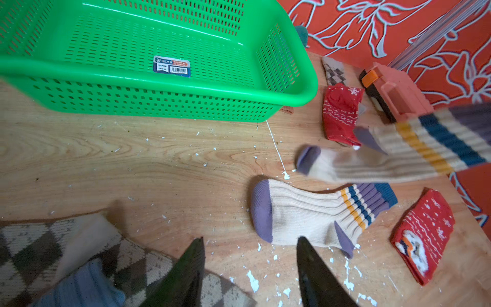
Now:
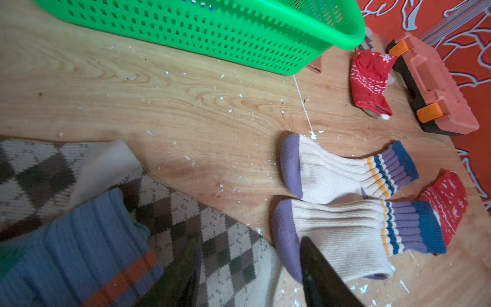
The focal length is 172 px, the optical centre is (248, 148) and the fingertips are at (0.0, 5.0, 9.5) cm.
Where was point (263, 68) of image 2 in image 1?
[235, 120]
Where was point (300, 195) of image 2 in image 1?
[270, 239]
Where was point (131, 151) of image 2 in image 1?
[109, 222]
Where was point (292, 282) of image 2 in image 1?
out of view
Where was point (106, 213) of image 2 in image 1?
[85, 284]
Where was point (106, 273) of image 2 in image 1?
out of view
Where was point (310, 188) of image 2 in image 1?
[280, 231]
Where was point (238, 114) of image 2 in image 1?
[212, 167]
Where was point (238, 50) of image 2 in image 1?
[208, 113]
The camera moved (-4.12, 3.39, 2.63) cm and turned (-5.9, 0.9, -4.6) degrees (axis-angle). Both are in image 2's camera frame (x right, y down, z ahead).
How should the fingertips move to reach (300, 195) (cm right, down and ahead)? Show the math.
In image 1: (270, 239)
Lens distortion: small
Without the rotation = (270, 239) rotated by (5.9, -0.9, 4.6) degrees = (260, 219)
Shift in x = 260 - 300 = -40 px
Pixels from centre = 260 - 248 = 12 px
Depth = (focal length · move right - pixels from centre · move ahead) / shift = (172 · (-4.12) - 12 · 2.63) / (-40) = (-708.64 - 31.56) / (-40) = -740.2 / (-40) = 18.5 cm
Right of the camera ≈ 5.6 cm
Down from the camera ≈ 4.7 cm
From the fingertips = (right, down, depth) - fingertips = (5.6, 4.7, 18.5) - (0.0, 5.0, 9.5) = (5.6, -0.3, 9.0) cm
Between the fingers? no
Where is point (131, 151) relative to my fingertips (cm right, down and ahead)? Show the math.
In image 1: (109, 222)
Lens distortion: small, but non-square pixels can throw off triangulation
Estimated depth ≈ 13.3 cm
Right of the camera = (x - centre x) · depth / focal length = (131 - 248) · 13.3 / 172 = -9.0 cm
Down from the camera = (y - centre y) · depth / focal length = (151 - 148) · 13.3 / 172 = 0.2 cm
From the fingertips = (right, down, depth) - fingertips = (-9.0, 0.2, 13.3) - (0.0, 5.0, 9.5) = (-9.0, -4.8, 3.8) cm
Between the fingers? no
